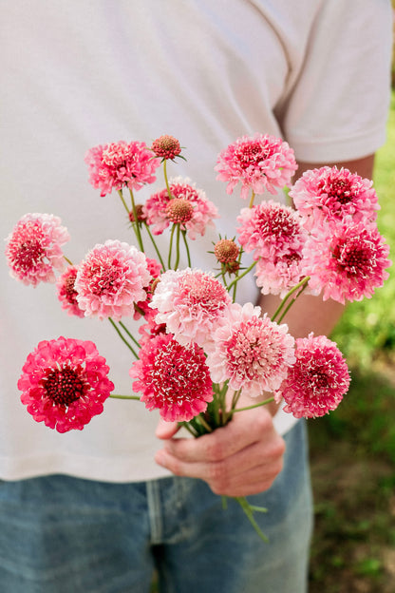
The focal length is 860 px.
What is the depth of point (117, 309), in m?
0.61
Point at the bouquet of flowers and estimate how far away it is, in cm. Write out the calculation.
Position in the image: (202, 302)
Endpoints: (28, 356), (376, 231)
Apparent size = √((376 − 28)² + (356 − 231)²) = 370 px
Real size ≈ 25.8 cm
Distance from the camera = focal length × real size / apparent size = 860 × 25.8 / 370 = 60.0 cm
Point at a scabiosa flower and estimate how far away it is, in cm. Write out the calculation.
Position in the image: (250, 352)
Endpoints: (230, 309), (269, 391)
Apparent size = √((269 − 230)² + (391 − 309)²) = 91 px
Real size ≈ 6.1 cm
Distance from the camera = focal length × real size / apparent size = 860 × 6.1 / 91 = 57.6 cm
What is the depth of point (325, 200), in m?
0.58
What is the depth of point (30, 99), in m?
0.85
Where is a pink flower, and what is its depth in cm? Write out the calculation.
Position in the image: (65, 383)
Endpoints: (50, 427), (79, 340)
Apparent size = √((79 − 50)² + (427 − 340)²) = 92 px
Real size ≈ 6.1 cm
Distance from the camera = focal length × real size / apparent size = 860 × 6.1 / 92 = 57.0 cm
